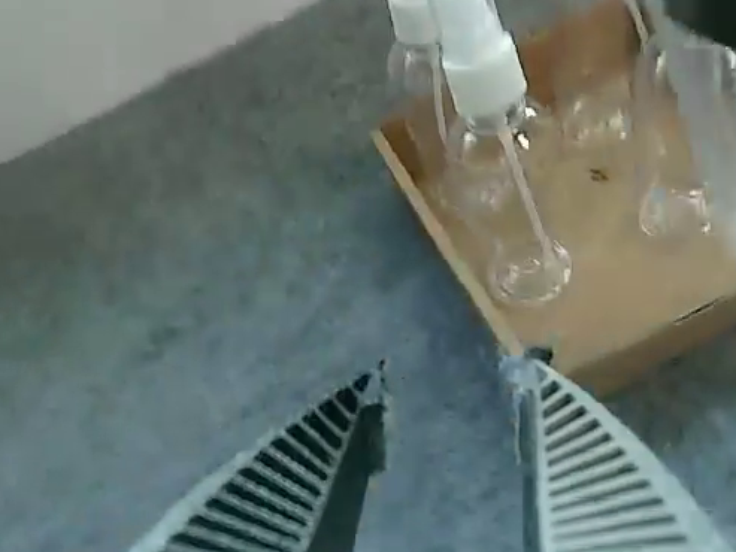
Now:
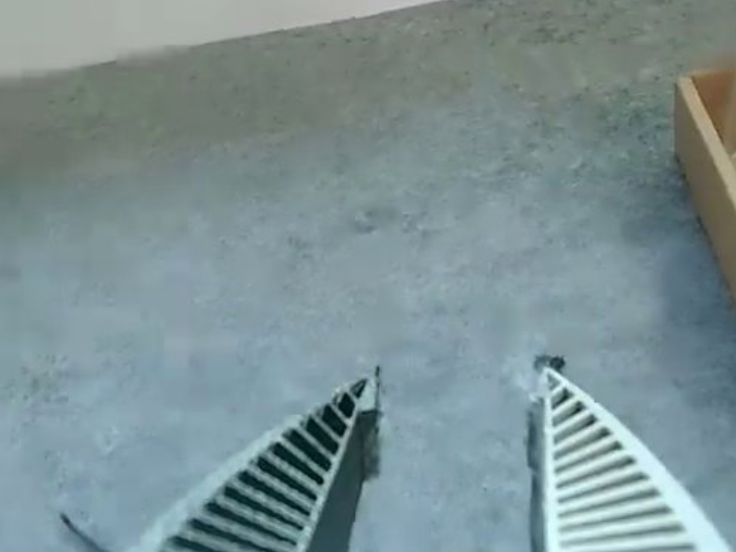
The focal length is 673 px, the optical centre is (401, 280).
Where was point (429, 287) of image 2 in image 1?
[229, 393]
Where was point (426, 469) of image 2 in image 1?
out of view
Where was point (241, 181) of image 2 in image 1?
[16, 346]
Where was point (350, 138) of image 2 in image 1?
[109, 264]
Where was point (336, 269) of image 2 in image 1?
[139, 407]
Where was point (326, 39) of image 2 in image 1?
[51, 161]
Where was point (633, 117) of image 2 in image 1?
[355, 162]
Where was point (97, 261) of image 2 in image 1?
out of view
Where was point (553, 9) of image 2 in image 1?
[256, 70]
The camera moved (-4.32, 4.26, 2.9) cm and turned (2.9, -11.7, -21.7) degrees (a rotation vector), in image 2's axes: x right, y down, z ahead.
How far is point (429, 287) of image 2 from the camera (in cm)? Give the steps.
Same point in image 1: (229, 393)
Lens distortion: small
Corrected for the turn = (229, 393) rotated by (-2.9, 11.7, 21.7) degrees = (331, 378)
Disparity in x = 331 - 429 = -98 px
Pixels from centre = 331 - 401 = -70 px
Depth = (focal length * move right - pixels from centre * move ahead) / disparity = (673 * (-4.32) - (-70) * 2.9) / (-98) = (-2907.36 - (-203)) / (-98) = -2704.36 / (-98) = 27.6 cm
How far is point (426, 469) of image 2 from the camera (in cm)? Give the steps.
Same point in image 1: out of view, so can't triangulate
Estimated depth ~ 23.0 cm
